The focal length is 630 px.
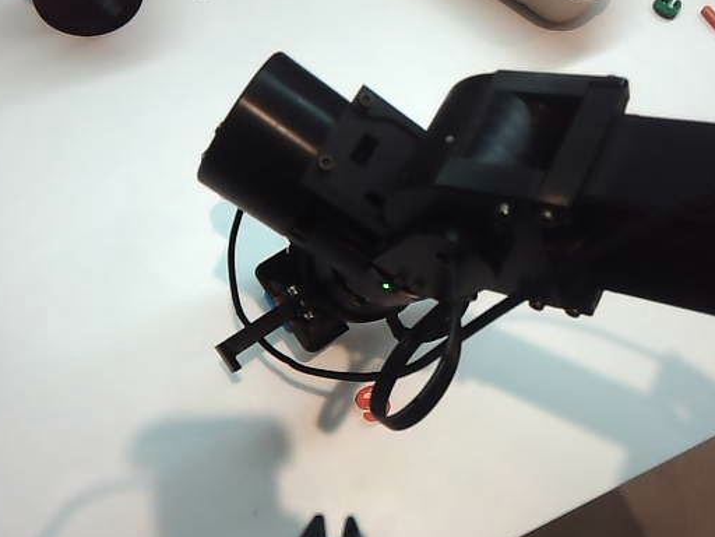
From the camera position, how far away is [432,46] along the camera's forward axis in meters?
0.527

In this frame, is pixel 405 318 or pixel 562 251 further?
pixel 405 318

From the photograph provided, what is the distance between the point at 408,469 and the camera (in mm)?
412

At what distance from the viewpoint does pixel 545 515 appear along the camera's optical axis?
15.98 inches

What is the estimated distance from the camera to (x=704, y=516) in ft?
3.557

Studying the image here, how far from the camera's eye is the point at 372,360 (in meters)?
0.436

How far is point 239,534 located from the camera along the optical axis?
1.296ft

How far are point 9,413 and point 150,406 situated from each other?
8.6cm

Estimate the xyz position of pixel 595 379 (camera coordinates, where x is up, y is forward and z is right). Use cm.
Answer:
(-7.8, 43.8, 16.8)

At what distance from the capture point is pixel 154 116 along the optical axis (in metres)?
0.492

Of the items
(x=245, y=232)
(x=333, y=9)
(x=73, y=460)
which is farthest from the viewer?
(x=333, y=9)

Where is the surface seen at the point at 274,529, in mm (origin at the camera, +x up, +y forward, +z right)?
(-163, 397, -52)

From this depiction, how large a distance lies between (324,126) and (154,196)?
26.6 cm

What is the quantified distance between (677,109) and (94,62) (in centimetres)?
46.8

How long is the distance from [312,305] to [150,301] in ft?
0.483

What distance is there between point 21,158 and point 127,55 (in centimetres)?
11.2

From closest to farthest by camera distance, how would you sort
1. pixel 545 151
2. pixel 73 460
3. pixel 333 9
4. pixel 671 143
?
pixel 671 143 → pixel 545 151 → pixel 73 460 → pixel 333 9

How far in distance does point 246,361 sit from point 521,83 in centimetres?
29.1

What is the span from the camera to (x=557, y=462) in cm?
41.8

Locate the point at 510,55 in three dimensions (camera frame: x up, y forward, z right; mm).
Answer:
(178, 529, 128)

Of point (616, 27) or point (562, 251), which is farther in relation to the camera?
point (616, 27)

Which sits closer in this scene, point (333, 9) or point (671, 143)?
point (671, 143)

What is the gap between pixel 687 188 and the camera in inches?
6.39
